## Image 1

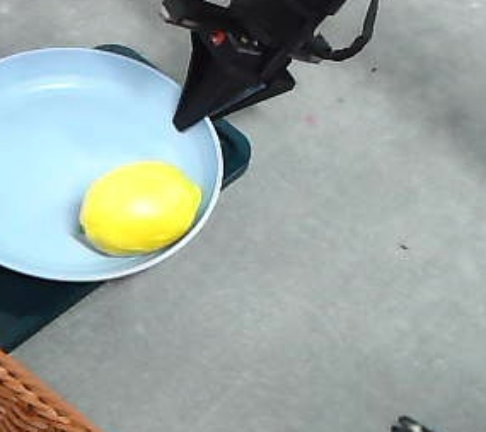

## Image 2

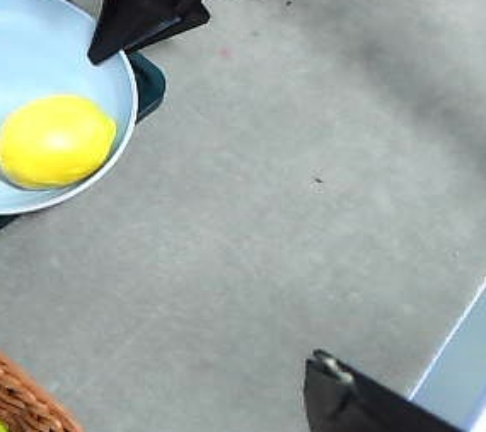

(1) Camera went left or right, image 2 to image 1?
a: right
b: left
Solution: b
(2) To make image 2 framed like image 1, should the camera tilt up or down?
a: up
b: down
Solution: a
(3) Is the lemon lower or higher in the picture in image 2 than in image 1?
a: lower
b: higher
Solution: b
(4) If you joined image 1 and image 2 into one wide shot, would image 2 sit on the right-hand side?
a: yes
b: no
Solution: a
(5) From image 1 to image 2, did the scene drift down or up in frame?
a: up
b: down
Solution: a
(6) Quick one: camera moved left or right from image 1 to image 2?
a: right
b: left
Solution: a
